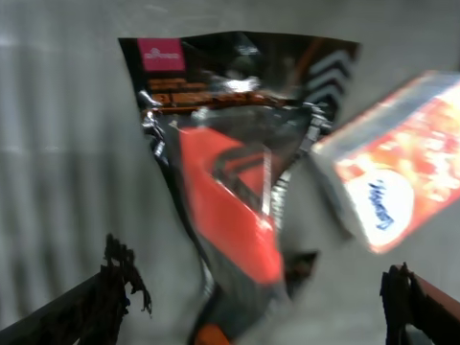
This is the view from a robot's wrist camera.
Operator: Gripper pointing at the red-and-white carton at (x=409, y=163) with under 5cm of offset from its axis? Format: JSON
Robot: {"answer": false}
Operator: Gripper pointing at the pink label with under 3cm of offset from its axis? Format: JSON
Robot: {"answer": false}
Operator: how much further does the gripper need to advance to be level with the red-and-white carton
Answer in centimeters. Format: JSON
Robot: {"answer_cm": 4.8}
Operator: how far forward along the gripper's axis is the pink label relative to the finger tips
Answer in centimeters. Format: JSON
Robot: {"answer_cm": 5.8}
